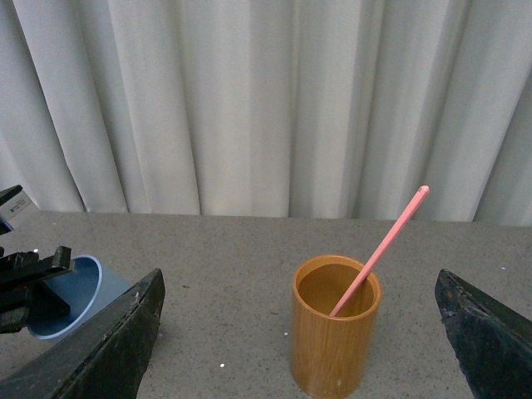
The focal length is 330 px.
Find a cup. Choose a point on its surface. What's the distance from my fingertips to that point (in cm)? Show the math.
Where the fingertips would meet: pixel (292, 277), depth ≈ 10.0 cm
Cup: pixel (329, 347), depth ≈ 29.7 cm
Ahead = object depth - fingertip depth = 29.7 - 10.0 = 19.7 cm
Right of the fingertips ≈ 4.9 cm
Down from the fingertips ≈ 10.7 cm
Straight-line distance = √(ahead² + right² + down²) = √(19.7² + 4.9² + 10.7²) = 22.9 cm
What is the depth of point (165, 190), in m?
0.614
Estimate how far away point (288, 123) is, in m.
0.560
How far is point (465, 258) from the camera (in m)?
0.535
